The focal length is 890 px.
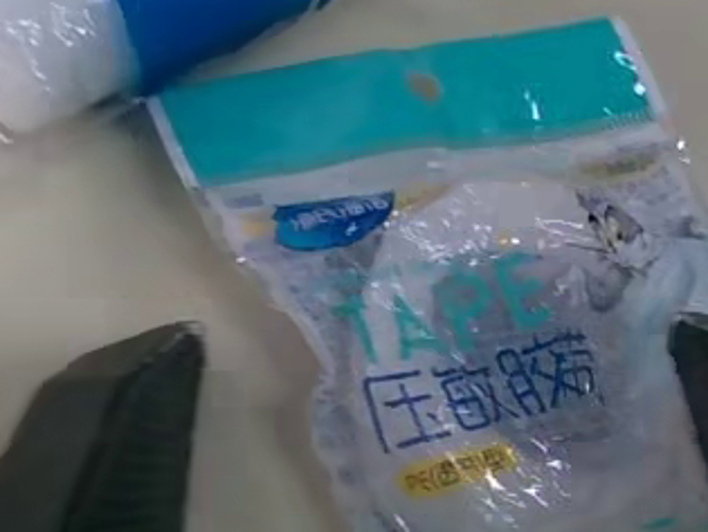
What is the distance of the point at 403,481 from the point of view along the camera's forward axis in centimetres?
9.8

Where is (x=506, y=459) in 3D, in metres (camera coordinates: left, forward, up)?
(-0.017, 0.100, -0.022)

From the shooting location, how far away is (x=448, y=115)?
131 mm

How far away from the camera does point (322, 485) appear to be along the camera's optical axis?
10.0cm

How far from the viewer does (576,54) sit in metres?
0.142

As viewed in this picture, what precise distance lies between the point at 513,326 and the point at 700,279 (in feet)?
0.120

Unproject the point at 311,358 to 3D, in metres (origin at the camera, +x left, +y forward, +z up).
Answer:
(0.005, 0.109, -0.011)

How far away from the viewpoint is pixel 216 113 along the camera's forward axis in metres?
0.122

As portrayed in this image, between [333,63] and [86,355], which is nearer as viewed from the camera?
[86,355]

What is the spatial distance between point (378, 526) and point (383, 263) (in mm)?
32

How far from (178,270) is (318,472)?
0.030 m

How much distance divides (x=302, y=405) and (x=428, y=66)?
5.9 cm

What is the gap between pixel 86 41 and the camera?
0.110 meters

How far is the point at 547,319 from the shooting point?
108 millimetres

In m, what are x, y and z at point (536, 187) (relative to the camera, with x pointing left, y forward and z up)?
(-0.025, 0.122, 0.011)

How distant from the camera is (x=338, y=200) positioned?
11.6 cm

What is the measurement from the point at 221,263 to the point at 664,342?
0.057 metres

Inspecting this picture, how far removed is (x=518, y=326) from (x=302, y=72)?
4.9 cm

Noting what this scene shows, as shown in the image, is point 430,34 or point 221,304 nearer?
point 221,304

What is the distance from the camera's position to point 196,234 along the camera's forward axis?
114mm
